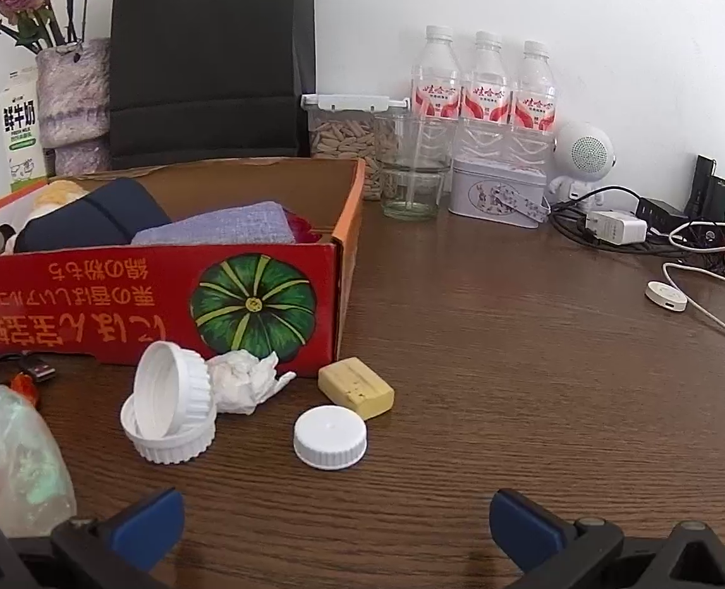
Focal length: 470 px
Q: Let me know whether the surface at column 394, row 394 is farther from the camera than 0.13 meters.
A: yes
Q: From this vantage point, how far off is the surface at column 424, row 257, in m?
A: 0.393 meters
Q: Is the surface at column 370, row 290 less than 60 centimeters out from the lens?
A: yes
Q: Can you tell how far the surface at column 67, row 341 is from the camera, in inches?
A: 8.8 inches
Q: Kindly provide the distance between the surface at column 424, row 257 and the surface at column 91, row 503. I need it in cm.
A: 31.1 centimeters
